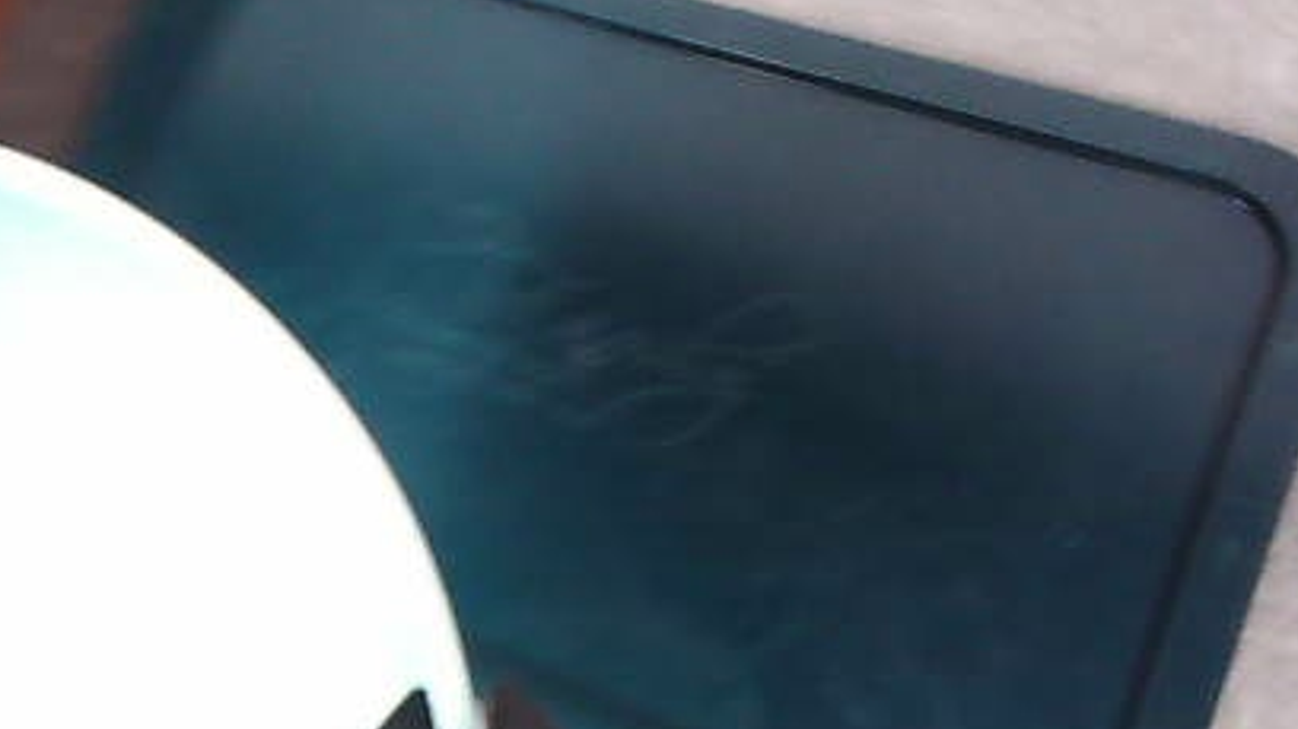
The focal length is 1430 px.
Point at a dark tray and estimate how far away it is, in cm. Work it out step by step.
Location: (838, 396)
Endpoints: (155, 213), (1253, 579)
Size in the image = √((1253 − 155)² + (579 − 213)²) = 1157 px
Physical size ≈ 24.2 cm
Depth = focal length × physical size / size in the image = 1430 × 24.2 / 1157 = 29.9 cm
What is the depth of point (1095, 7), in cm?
29.9
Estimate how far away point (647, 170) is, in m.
0.312
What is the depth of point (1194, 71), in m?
0.291
